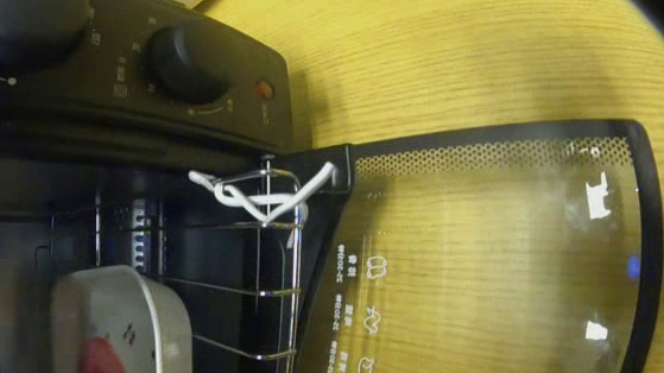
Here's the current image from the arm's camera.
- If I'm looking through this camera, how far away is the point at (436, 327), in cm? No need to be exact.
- roughly 14cm
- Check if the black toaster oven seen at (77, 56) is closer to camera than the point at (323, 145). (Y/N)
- Y
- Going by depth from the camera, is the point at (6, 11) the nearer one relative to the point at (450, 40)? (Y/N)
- Y
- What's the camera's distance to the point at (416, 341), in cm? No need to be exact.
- roughly 14cm
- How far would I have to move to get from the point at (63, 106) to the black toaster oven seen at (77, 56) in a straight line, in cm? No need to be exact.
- roughly 2cm
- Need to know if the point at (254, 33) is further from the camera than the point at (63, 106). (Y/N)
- Y
